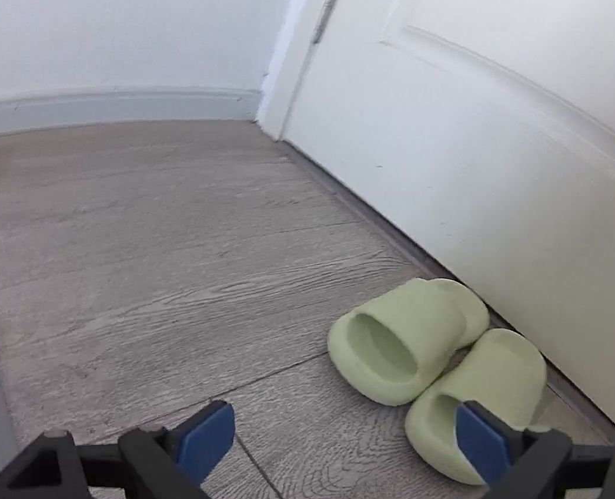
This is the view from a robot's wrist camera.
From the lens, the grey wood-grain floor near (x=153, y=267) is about 44.1 centimeters away.
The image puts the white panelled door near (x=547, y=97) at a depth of 45.5 centimeters.
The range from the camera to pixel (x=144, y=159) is 62.6 centimeters.
